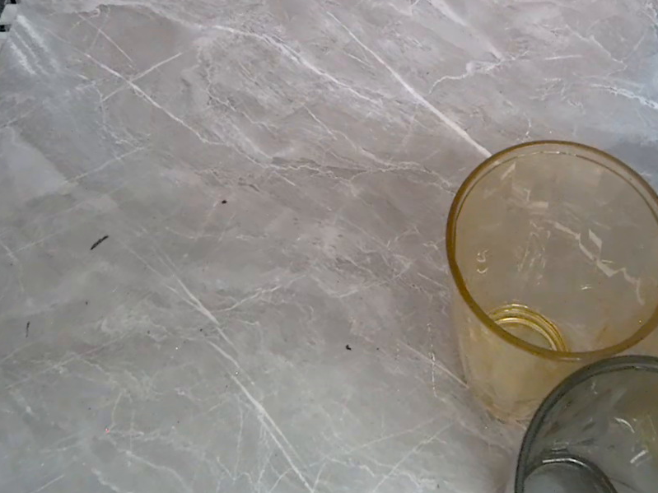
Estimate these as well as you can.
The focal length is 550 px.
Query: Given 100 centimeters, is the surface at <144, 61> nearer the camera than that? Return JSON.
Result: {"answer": true}
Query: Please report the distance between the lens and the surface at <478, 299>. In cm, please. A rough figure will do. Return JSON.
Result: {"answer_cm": 19}
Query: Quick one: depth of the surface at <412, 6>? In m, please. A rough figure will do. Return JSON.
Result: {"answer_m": 0.44}
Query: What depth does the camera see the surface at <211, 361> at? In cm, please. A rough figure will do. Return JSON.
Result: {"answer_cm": 34}
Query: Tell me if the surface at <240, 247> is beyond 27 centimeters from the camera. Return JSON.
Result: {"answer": true}
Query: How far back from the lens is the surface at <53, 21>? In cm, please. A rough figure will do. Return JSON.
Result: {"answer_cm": 48}
